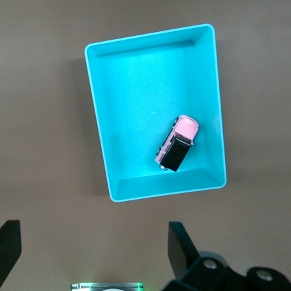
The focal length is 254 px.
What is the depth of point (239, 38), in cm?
55.3
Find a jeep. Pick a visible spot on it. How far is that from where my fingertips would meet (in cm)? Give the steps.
Where the fingertips would meet: pixel (97, 227), depth ≈ 16.4 cm
Jeep: pixel (177, 143), depth ≈ 55.4 cm
Ahead = object depth − fingertip depth = 55.4 − 16.4 = 39.0 cm
Right of the fingertips ≈ 15.1 cm
Down from the fingertips ≈ -4.1 cm
Distance = √(ahead² + right² + down²) = √(39.0² + 15.1² + (-4.1)²) = 42.0 cm
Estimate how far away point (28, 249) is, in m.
0.666
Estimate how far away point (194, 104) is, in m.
0.583
